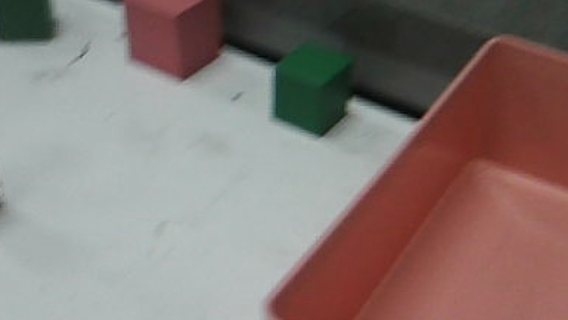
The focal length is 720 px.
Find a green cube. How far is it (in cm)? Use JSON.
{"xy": [313, 74], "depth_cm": 57.7}
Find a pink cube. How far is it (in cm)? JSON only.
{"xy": [173, 8], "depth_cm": 60.8}
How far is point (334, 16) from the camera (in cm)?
61.0
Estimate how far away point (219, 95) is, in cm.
63.5
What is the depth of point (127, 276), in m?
0.478
